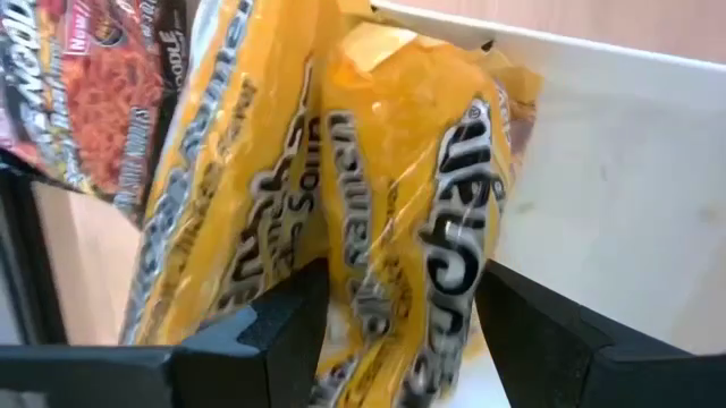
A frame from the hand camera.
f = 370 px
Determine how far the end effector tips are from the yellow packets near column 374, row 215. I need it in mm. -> 34 millimetres.
